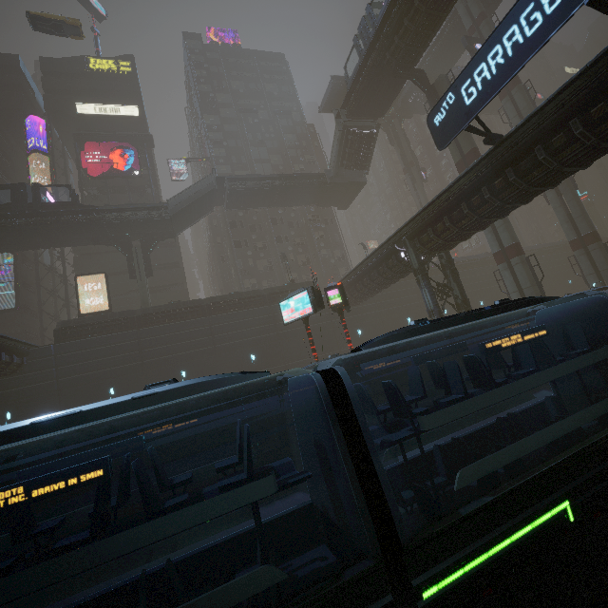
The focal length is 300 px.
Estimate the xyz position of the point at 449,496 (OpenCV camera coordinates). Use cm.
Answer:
(321, 424, 670)

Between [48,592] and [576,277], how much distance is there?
6209 cm

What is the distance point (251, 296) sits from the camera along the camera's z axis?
30.6 m

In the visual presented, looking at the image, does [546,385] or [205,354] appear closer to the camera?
[546,385]

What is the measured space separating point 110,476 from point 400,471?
20.1 ft

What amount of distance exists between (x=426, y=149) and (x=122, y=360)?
69588 millimetres

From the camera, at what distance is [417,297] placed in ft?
118

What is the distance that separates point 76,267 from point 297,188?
27979mm

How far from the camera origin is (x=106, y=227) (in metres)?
30.0

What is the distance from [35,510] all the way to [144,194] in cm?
3875

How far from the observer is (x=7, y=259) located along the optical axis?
3388 cm

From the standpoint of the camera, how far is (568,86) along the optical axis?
10.9 meters

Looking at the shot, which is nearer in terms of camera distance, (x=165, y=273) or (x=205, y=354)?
(x=205, y=354)

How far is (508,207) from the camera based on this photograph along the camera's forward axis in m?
15.7

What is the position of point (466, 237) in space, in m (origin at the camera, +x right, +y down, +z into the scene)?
(10.28, -4.17, 19.19)

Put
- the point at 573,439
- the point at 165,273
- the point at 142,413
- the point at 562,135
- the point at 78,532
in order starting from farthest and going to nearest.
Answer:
the point at 165,273, the point at 562,135, the point at 142,413, the point at 573,439, the point at 78,532

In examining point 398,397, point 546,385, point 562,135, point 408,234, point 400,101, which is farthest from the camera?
point 400,101

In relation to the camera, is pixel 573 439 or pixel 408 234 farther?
pixel 408 234

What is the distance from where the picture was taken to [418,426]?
223 inches

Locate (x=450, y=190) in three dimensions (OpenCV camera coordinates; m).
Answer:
(7.98, -6.17, 16.53)

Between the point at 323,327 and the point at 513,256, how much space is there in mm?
17538

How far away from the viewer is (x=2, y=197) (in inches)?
1474

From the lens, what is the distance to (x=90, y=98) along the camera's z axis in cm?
4250
